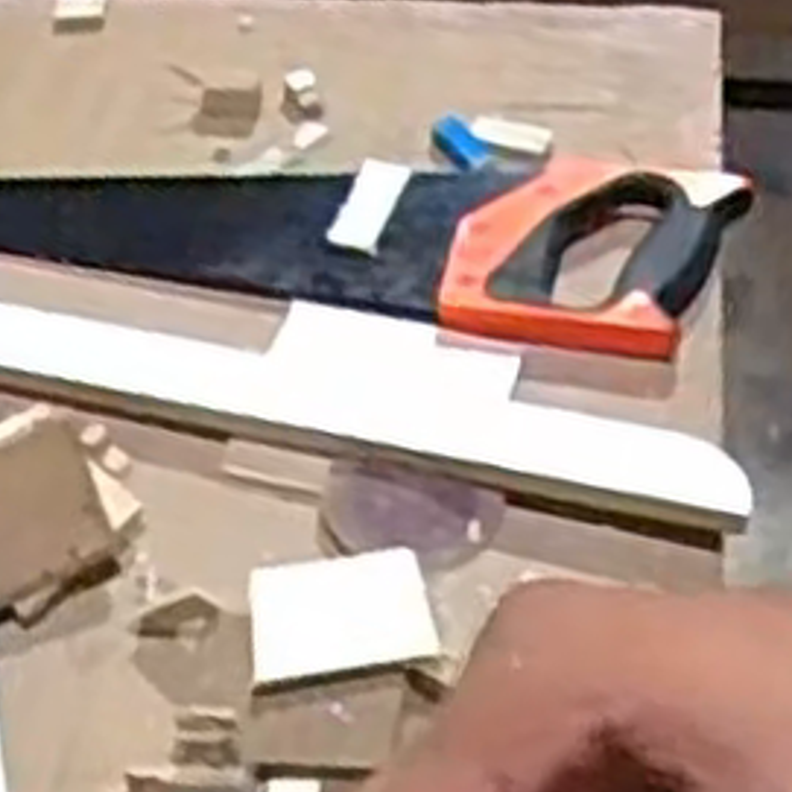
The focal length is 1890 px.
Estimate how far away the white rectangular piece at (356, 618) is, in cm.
83.0
